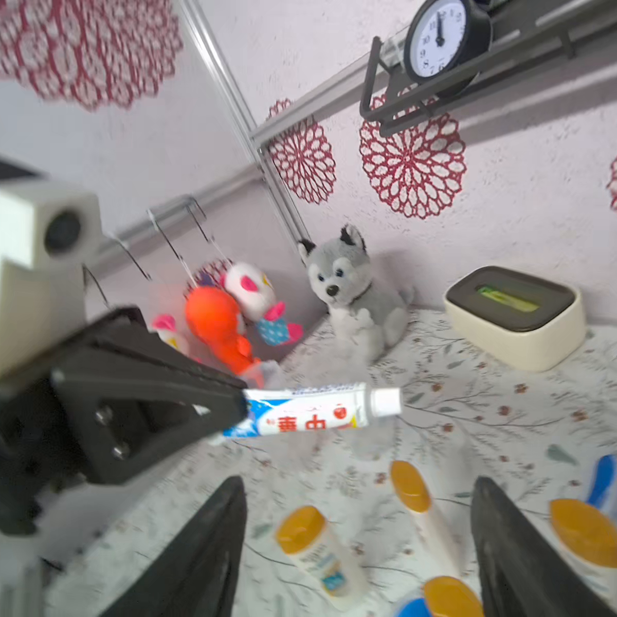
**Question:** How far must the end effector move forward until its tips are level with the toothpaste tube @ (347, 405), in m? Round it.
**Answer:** roughly 0.04 metres

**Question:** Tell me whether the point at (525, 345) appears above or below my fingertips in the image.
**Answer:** above

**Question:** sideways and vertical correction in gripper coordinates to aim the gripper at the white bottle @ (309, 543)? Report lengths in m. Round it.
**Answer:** 0.04 metres left, 0.21 metres down

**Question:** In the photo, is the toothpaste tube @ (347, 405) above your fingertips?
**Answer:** yes

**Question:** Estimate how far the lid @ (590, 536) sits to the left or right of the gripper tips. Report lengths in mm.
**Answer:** 137 millimetres right

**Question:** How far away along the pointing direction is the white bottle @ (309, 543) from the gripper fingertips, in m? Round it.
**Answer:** roughly 0.11 metres

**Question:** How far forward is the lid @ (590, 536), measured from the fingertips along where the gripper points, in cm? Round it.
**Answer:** roughly 6 centimetres

